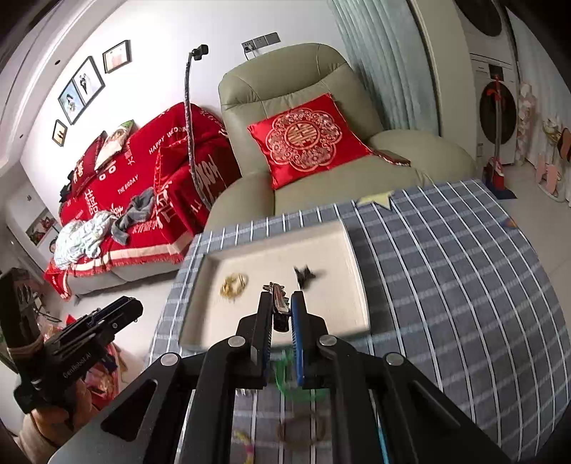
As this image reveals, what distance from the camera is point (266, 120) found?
0.886 m

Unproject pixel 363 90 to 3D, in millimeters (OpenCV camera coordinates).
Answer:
(431, -790, 870)

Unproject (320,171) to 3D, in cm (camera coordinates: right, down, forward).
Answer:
(15.3, -27.1, 78.2)

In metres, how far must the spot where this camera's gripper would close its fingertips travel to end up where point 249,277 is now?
0.275

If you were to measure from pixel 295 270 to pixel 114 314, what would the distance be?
0.886 ft

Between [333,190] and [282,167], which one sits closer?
[333,190]

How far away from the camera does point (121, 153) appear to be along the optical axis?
4.333 ft

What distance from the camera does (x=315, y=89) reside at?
0.883m

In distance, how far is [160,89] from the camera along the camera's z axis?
122.2 centimetres

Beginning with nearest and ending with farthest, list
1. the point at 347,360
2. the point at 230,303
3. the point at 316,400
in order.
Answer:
the point at 347,360
the point at 316,400
the point at 230,303

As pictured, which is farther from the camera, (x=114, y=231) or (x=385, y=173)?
(x=114, y=231)

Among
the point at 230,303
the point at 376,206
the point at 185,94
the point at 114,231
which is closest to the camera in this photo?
the point at 230,303

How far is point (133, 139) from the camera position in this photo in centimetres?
127.5

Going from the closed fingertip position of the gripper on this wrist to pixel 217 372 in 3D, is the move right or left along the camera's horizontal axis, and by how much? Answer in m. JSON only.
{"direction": "left", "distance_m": 0.020}

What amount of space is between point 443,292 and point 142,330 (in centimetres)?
154.5

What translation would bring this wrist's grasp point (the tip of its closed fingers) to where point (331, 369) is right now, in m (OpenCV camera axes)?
(0.016, 0.006, -0.065)

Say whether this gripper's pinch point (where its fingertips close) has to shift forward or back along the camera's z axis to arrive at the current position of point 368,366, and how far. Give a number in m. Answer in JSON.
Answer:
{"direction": "back", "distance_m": 0.066}

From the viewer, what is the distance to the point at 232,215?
0.699 meters

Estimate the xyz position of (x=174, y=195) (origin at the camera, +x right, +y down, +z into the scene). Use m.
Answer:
(-0.442, -0.201, 0.833)

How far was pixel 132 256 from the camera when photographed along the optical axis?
43.11 inches

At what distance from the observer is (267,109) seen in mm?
940

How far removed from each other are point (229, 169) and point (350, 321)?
4.121ft

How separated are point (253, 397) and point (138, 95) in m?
2.073

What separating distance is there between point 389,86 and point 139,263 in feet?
5.510

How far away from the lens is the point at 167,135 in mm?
1248

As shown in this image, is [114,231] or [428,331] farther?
[114,231]

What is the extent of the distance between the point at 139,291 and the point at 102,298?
0.668 metres
